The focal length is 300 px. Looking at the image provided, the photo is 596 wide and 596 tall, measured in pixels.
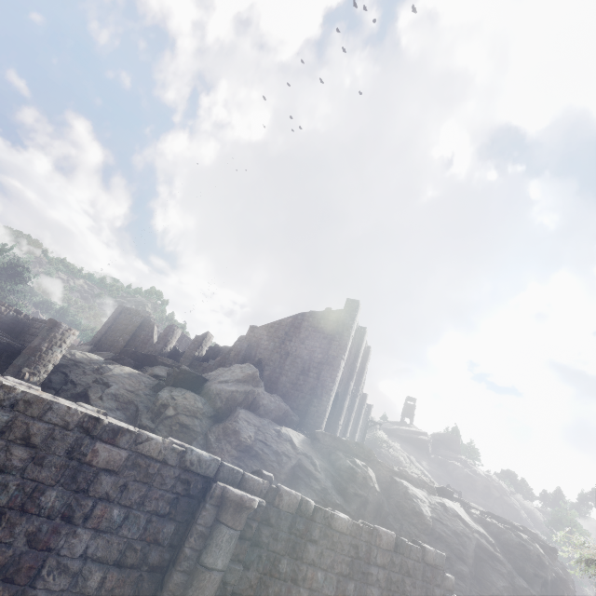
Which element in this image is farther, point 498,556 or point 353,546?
point 498,556

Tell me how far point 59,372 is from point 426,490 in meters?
26.3

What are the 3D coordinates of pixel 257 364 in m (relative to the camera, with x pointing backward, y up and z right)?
(-28.45, -6.36, -3.87)

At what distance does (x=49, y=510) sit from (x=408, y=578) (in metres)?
9.15

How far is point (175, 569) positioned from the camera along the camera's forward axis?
5379 millimetres

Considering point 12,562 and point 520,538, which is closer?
point 12,562

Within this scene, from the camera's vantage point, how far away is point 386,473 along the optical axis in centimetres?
1923

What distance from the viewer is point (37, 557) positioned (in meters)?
4.73

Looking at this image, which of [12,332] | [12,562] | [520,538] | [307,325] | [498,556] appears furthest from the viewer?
[307,325]

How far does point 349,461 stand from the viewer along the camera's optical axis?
1789 cm

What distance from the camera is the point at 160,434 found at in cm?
1627

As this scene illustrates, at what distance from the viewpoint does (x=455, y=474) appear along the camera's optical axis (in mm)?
62656

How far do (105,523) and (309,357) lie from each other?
72.6 feet

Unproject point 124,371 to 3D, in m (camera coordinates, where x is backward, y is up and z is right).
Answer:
(-22.42, -5.50, -13.07)

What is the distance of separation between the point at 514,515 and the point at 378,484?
192ft

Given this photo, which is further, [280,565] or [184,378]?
[184,378]

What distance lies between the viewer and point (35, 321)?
20.5 m

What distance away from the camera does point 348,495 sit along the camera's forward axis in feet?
53.7

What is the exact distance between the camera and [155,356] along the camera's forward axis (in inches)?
1104

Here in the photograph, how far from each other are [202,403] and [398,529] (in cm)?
1307

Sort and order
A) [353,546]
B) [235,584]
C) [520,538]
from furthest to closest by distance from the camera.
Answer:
[520,538]
[353,546]
[235,584]

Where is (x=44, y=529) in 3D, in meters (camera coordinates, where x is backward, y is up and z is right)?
(-4.84, -3.76, -4.12)

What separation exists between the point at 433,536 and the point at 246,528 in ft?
50.1
